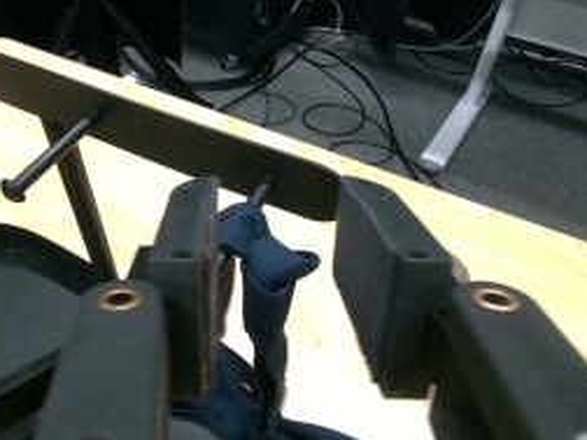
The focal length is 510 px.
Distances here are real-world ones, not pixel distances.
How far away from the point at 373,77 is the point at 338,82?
0.414ft

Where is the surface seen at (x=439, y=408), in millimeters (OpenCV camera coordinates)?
(21, 28, 79)

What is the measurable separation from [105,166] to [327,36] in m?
1.637

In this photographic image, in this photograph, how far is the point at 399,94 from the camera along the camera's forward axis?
1.678 m

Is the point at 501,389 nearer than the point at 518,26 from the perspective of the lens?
Yes

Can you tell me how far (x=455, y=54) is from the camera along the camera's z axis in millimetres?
1866

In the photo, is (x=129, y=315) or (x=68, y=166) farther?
(x=68, y=166)

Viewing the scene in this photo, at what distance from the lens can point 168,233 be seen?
0.082 meters

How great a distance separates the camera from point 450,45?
72.53 inches

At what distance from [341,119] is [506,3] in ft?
1.728

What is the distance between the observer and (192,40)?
1661mm

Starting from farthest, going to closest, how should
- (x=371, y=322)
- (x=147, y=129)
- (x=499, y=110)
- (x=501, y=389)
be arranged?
(x=499, y=110) → (x=147, y=129) → (x=371, y=322) → (x=501, y=389)

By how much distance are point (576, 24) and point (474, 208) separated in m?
1.233

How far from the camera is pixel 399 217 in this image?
8.9 centimetres

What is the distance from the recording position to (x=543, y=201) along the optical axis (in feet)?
4.549

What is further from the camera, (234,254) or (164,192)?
(164,192)

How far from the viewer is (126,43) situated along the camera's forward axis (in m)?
1.430

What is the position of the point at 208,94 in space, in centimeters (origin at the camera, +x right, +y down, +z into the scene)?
(-27.7, -40.7, 160.7)

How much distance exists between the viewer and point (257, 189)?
149 millimetres

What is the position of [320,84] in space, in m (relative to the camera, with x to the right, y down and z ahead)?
(0.085, -0.448, 1.683)

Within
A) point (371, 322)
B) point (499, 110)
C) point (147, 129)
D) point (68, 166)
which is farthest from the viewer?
point (499, 110)

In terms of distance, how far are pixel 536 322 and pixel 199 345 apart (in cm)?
4.7

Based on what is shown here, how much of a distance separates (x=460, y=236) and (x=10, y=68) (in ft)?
1.051
